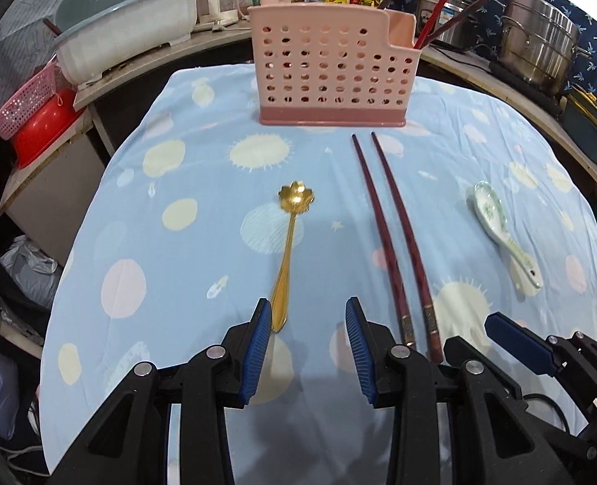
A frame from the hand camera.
Report the point-to-point distance between the tabletop at (183, 259) and the pink caddy at (331, 67).
a) 23.1 cm b) 10.5 cm

a

the pink caddy at (331, 67) further than 9 cm from cam
a) No b) Yes

b

Need depth of the spot at pixel (102, 206) from the camera.
a) 20.9 cm b) 5.1 cm c) 10.3 cm d) 2.5 cm

a

At what distance from the camera does the tabletop at (183, 259) appear?
a) 10.4 cm b) 17.5 cm

b

Say which is more distant from the camera: the gold spoon at (289, 248) or the spot at pixel (399, 139).
a) the spot at pixel (399, 139) b) the gold spoon at (289, 248)

a

I need the actual distance from the gold spoon at (289, 248) to the spot at pixel (431, 265), not the on-screen one.
a) 10.7 cm b) 80.1 cm c) 40.9 cm d) 20.9 cm

a

What is the distance between the camera and the spot at pixel (431, 265)?
a) 61.6 cm b) 32.3 cm c) 17.0 cm

c

How far away from the viewer does the spot at pixel (240, 366) sit?
a) 7.5 cm b) 5.1 cm

a

